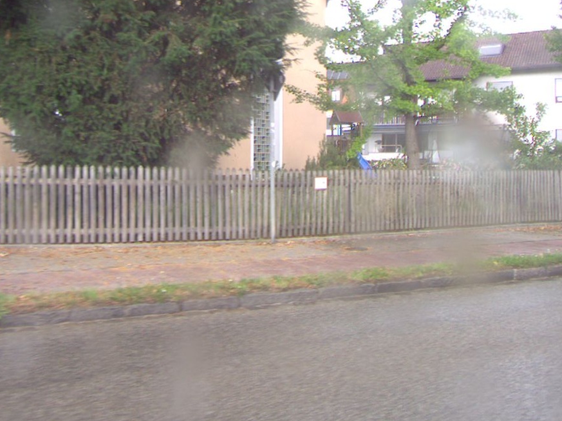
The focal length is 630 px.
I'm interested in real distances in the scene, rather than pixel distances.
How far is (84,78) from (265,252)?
10.5 ft

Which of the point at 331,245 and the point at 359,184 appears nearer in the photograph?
the point at 331,245

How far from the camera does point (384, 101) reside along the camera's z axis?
11.7m

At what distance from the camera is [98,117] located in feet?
26.9

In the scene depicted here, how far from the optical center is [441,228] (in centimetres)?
1157

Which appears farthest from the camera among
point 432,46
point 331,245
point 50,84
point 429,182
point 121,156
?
point 432,46

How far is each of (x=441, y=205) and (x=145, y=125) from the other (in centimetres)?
570

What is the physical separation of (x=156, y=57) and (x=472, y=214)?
6.87 m

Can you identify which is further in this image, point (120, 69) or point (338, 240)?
point (338, 240)

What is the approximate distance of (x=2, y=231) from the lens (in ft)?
26.0

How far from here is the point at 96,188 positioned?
824 cm

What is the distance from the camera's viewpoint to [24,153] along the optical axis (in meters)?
9.15

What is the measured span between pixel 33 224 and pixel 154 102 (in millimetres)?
2249

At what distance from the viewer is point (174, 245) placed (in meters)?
8.48

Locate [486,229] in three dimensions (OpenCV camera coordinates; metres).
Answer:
(3.51, 0.29, 11.68)

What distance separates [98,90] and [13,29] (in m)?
1.38

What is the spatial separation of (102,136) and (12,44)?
163 cm

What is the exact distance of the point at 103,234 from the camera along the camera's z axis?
836 cm

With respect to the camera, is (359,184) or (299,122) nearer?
(359,184)

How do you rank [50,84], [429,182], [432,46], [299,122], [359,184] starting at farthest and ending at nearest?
[299,122] > [432,46] > [429,182] > [359,184] > [50,84]

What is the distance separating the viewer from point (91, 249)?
7819mm

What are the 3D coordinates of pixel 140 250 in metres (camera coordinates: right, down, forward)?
(-1.81, 0.49, 8.01)

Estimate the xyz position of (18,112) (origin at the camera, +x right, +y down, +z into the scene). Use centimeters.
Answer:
(-348, -123, 799)
